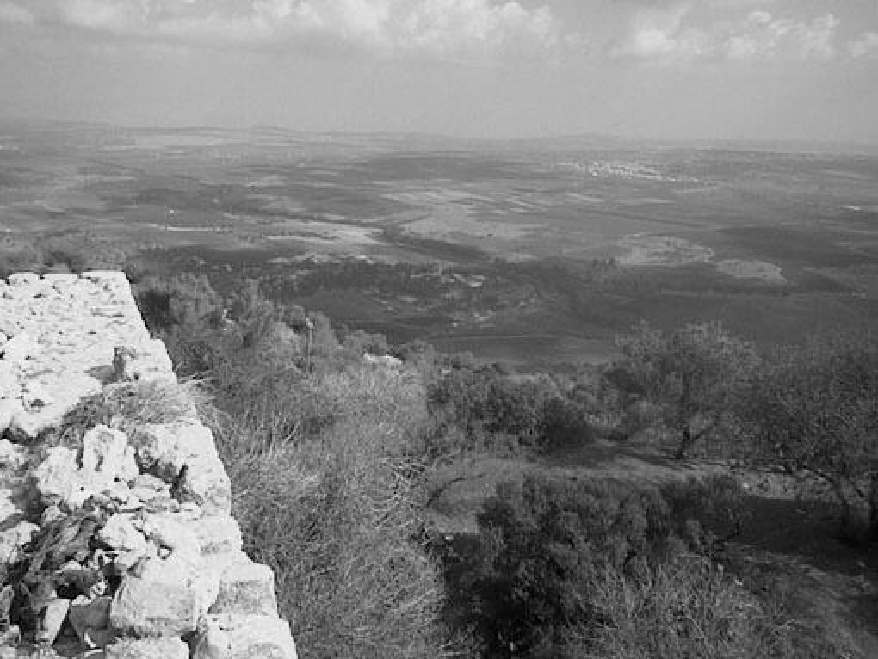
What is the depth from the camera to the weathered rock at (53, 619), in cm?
343.4
